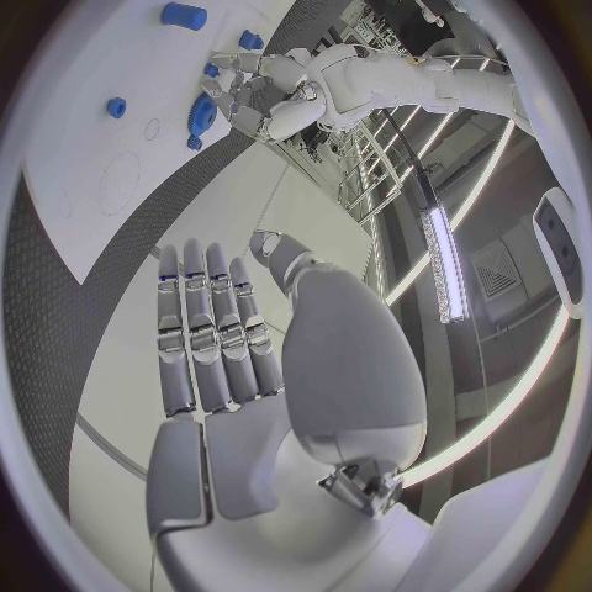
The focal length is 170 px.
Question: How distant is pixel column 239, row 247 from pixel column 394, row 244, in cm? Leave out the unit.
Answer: 273.5

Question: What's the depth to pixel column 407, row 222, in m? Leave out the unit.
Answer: 2.319

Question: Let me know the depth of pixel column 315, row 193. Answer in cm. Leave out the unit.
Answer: 123.9

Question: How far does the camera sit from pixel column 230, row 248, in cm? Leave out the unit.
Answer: 95.6

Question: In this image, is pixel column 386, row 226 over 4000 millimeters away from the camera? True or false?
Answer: false

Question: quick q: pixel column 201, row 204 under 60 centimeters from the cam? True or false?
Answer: false

